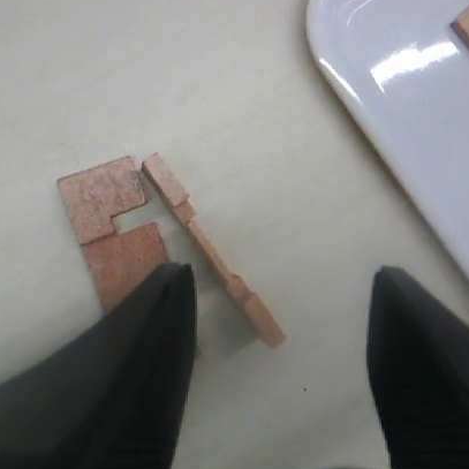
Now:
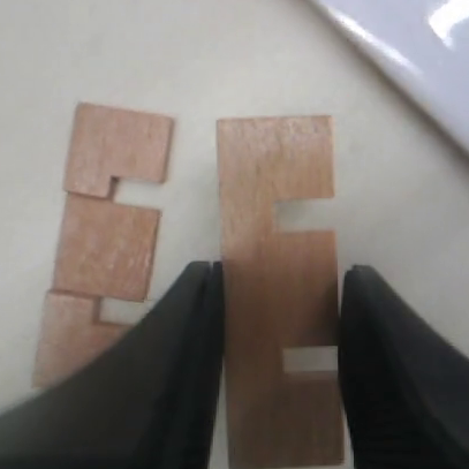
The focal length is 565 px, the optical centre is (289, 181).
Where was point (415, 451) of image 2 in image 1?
on the gripper
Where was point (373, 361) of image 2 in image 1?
on the gripper
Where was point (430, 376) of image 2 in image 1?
on the gripper
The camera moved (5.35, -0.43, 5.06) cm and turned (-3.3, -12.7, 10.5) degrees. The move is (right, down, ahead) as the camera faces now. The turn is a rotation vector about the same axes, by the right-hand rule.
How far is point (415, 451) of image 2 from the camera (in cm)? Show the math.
Same point in image 1: it moves with the camera, so can't triangulate
Estimated depth ≈ 6.2 cm
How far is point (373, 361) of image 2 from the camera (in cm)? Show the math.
Same point in image 1: it moves with the camera, so can't triangulate
Estimated depth ≈ 8.7 cm
